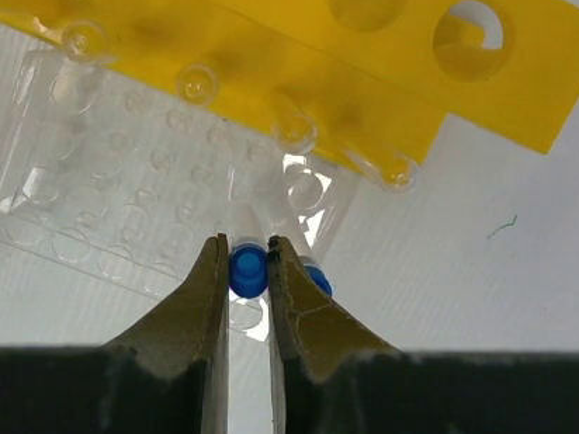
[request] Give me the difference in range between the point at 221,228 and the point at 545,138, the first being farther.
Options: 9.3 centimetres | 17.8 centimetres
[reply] 9.3 centimetres
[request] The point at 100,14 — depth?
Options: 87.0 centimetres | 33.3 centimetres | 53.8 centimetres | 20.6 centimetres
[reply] 20.6 centimetres
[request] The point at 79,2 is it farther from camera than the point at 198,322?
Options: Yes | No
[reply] Yes
